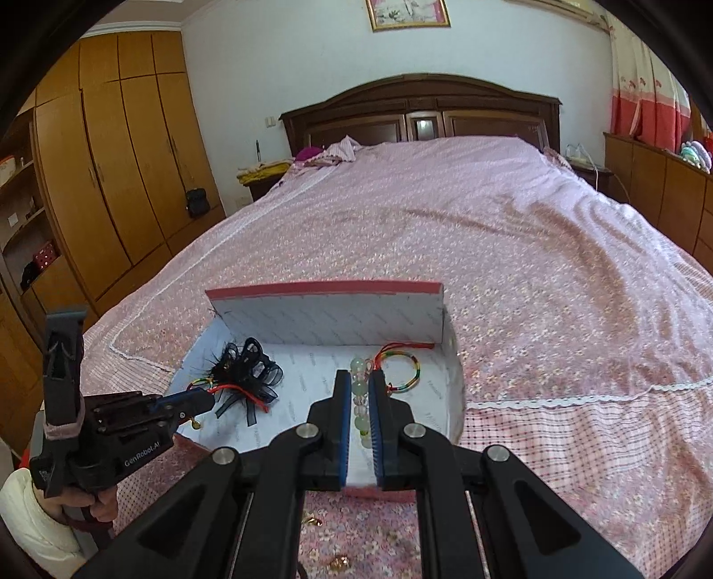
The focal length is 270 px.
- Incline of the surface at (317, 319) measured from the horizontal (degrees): 88 degrees
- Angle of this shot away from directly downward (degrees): 57 degrees
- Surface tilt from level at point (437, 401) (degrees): 3 degrees
